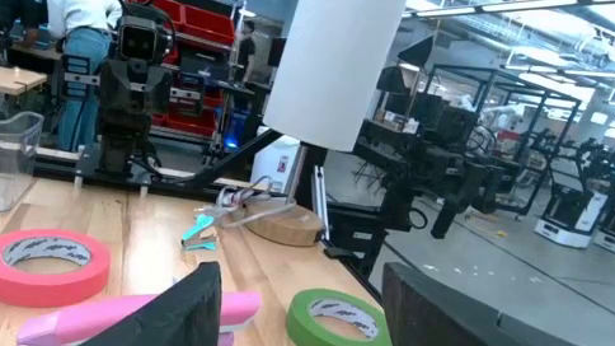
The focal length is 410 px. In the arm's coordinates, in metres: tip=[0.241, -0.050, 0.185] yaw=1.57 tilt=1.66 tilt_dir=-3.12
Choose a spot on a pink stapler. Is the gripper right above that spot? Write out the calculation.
Pink stapler: pixel (54, 331)
Going straight down, the gripper lands: below the image
Error right in the image ~ -0.128 m
Error up in the image ~ 0.154 m
Image right, in the arm's axes = (cos(yaw), sin(yaw)) = (cos(1.57), sin(1.57)) = (0.001, 1.000)
Image up, in the arm's axes = (-sin(yaw), cos(yaw)) = (-1.000, 0.001)
Move = error right * image right + error up * image up = -0.128 * (0.001, 1.000) + 0.154 * (-1.000, 0.001) = (-0.154, -0.128) m
Target = tip + move = (0.241, -0.050) + (-0.154, -0.128) = (0.087, -0.178) m
Length of the move = sqrt((-0.154)**2 + (-0.128)**2) = 0.200 m
Lined up (within 0.02 m)? 0.200 >= 0.02, so no
